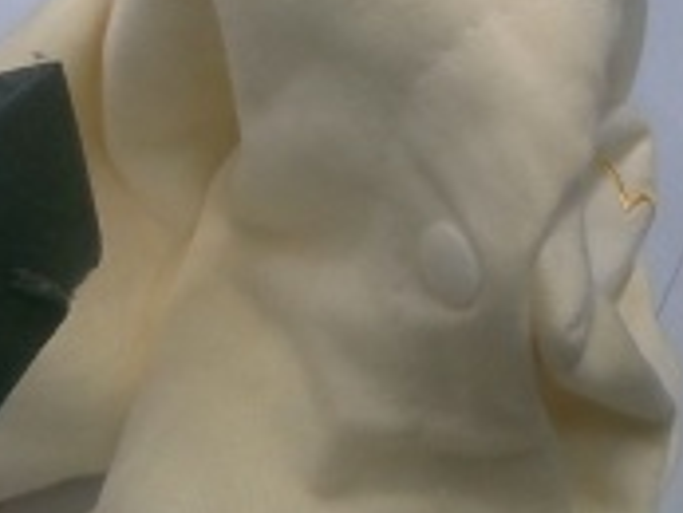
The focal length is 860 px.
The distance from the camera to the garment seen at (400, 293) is 10 cm.
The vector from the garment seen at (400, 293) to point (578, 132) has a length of 3 cm.
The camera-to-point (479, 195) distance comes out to 9 cm.
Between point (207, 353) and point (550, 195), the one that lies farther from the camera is point (207, 353).
